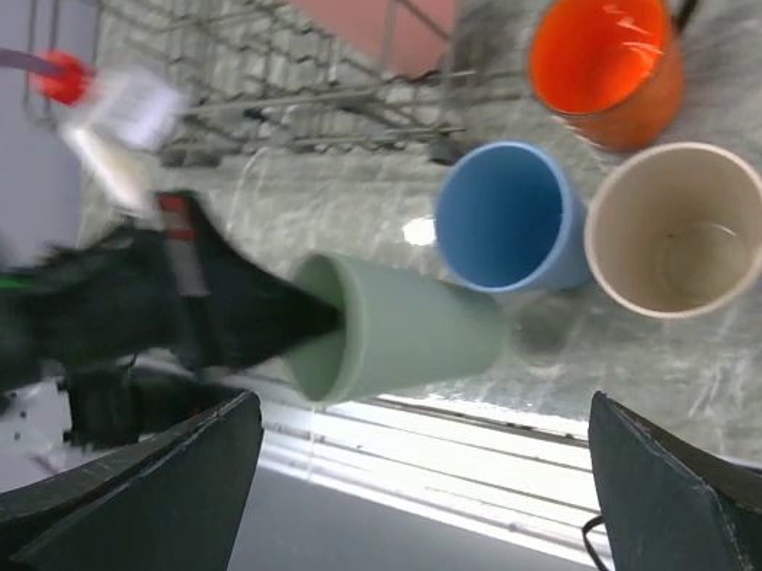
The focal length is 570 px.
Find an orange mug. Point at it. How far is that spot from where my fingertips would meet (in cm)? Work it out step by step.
Where the fingertips would meet: at (420, 409), depth: about 14.9 cm
Orange mug: at (602, 58), depth: about 41.5 cm
Ahead = object depth - fingertip depth = 41.5 - 14.9 = 26.6 cm
Right of the fingertips: about 12.3 cm
Down from the fingertips: about -22.3 cm
Straight-line distance = sqrt(ahead^2 + right^2 + down^2) = sqrt(26.6^2 + 12.3^2 + (-22.3)^2) = 36.8 cm
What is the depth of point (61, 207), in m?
0.793
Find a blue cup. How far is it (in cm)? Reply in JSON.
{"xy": [509, 214], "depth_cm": 39.6}
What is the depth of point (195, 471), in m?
0.112
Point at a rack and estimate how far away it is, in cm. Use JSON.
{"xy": [266, 79], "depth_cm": 60.3}
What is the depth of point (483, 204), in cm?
37.2
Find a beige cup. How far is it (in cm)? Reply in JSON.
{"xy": [681, 224], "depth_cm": 38.6}
